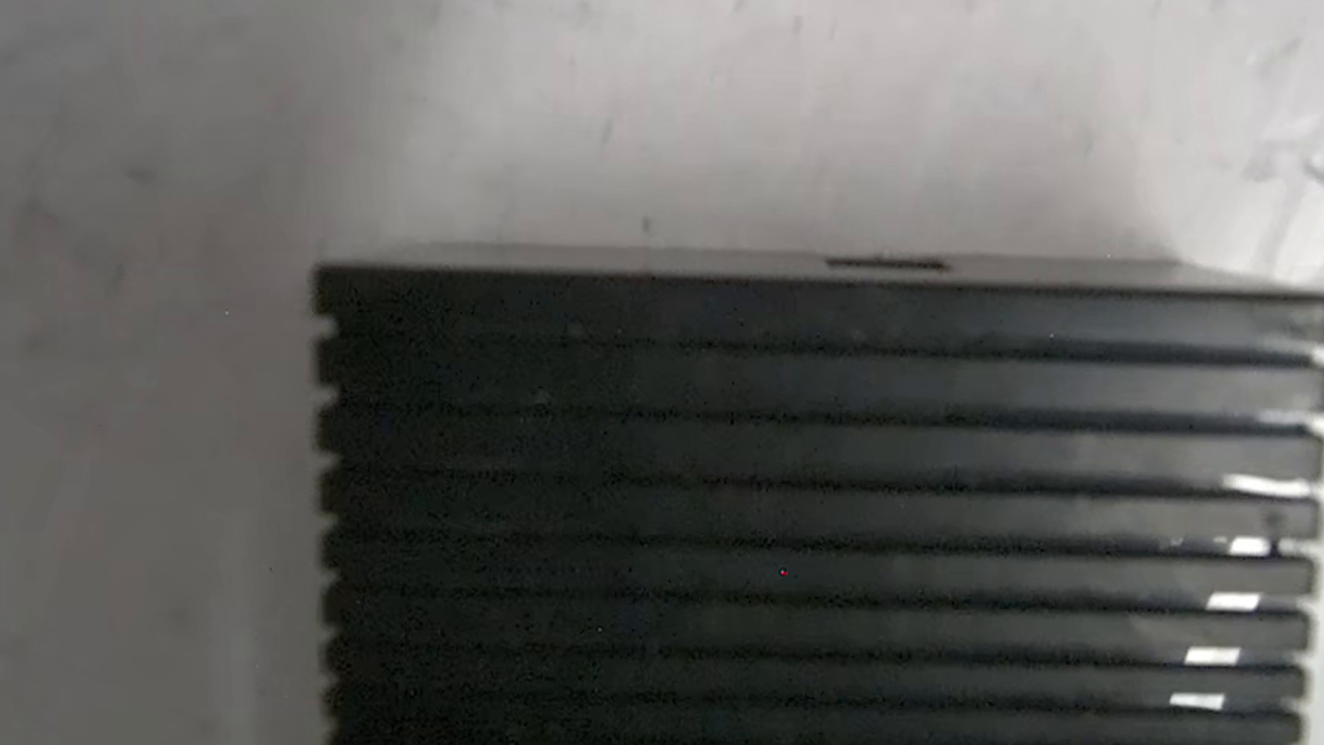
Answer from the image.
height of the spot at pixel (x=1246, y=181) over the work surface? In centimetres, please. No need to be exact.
0 centimeters
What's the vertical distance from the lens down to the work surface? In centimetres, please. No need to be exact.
9 centimeters
